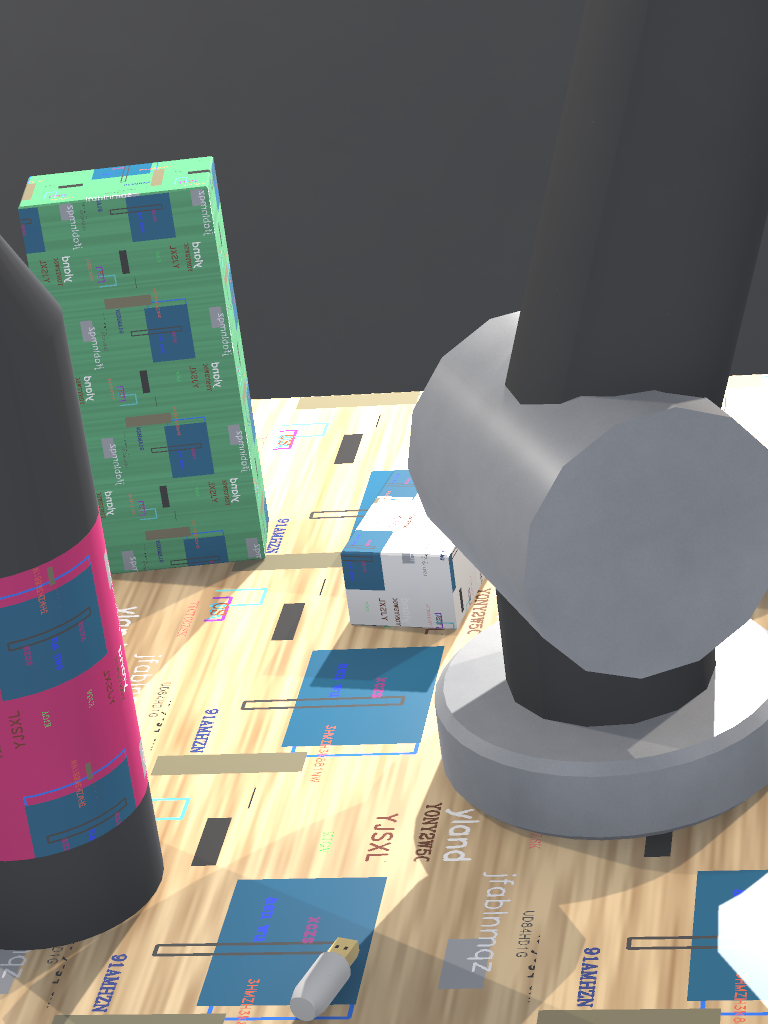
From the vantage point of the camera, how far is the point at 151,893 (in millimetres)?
1094

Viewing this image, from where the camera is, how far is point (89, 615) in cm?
103.4

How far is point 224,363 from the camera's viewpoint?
1291mm

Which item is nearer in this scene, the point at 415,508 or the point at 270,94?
the point at 415,508

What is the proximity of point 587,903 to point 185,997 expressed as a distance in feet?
0.496

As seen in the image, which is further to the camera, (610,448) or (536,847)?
(536,847)

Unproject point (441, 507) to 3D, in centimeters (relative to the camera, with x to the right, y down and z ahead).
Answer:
(2.2, -0.2, 110.8)

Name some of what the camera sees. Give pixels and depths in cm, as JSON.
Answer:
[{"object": "plug", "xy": [324, 980], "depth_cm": 101.3}]

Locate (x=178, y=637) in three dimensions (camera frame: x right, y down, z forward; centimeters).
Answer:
(-9.1, 5.6, 127.8)

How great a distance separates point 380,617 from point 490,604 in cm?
5.0

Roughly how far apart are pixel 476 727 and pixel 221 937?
12.9cm

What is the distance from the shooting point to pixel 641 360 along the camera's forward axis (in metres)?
1.039

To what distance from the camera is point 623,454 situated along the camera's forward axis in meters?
1.029

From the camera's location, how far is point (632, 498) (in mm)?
1037

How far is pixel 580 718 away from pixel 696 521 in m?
0.098

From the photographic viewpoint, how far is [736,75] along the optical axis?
1.005 meters

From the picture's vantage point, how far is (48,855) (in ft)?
3.462

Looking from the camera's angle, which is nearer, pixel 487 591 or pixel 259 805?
pixel 259 805
